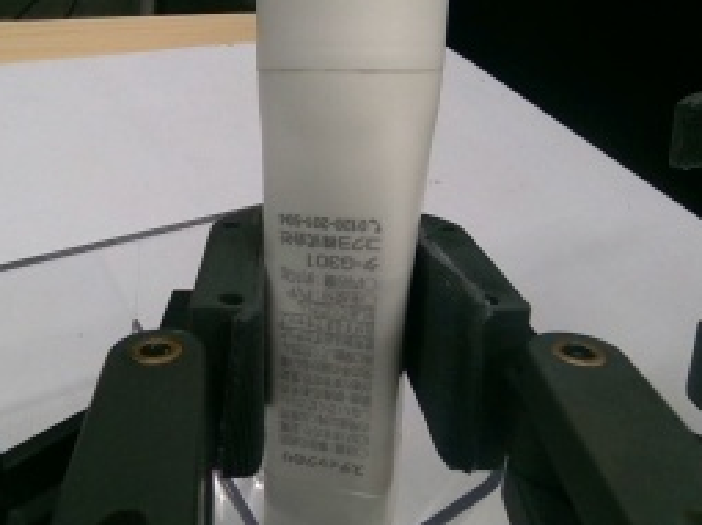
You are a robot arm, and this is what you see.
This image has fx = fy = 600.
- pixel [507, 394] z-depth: 8.1 centimetres
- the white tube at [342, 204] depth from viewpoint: 8.6 centimetres
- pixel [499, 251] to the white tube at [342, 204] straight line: 23.1 centimetres
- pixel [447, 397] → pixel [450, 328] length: 0.9 centimetres
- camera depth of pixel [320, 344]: 9.3 centimetres
